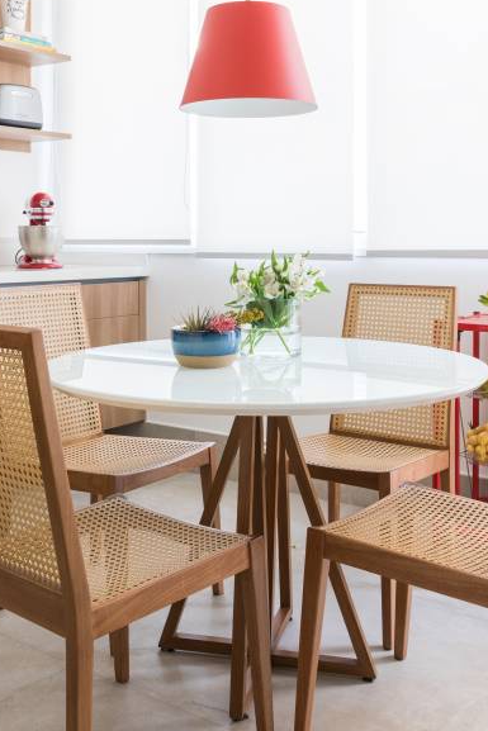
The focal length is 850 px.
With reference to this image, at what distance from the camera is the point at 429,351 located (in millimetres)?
2276

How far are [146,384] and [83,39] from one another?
2.98m

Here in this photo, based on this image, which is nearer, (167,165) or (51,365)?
(51,365)

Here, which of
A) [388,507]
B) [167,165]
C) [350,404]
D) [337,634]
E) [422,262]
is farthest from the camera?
[167,165]

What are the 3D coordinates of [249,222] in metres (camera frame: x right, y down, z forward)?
(0.02, -0.63, 3.67)

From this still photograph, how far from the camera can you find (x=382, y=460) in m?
2.30

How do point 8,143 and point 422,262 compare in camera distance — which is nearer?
point 422,262

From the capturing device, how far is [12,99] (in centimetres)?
383

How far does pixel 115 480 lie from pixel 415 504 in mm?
743

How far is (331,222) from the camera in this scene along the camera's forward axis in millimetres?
3417

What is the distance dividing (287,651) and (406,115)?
79.8 inches

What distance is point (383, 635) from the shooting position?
2.29 m

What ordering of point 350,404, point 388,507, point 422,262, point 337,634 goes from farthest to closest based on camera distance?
point 422,262 → point 337,634 → point 388,507 → point 350,404

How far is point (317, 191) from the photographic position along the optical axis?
3.44 meters

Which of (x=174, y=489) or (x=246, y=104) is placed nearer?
(x=246, y=104)

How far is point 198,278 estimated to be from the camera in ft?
12.7

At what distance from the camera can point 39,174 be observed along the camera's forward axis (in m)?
4.37

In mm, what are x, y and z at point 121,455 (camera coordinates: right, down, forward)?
(-337, 243, 2360)

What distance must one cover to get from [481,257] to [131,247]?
5.83ft

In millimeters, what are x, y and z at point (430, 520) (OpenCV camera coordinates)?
(395, 324, 1827)

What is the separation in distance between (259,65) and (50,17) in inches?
108

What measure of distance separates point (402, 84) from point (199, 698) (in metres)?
2.29

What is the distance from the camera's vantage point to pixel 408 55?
10.3ft
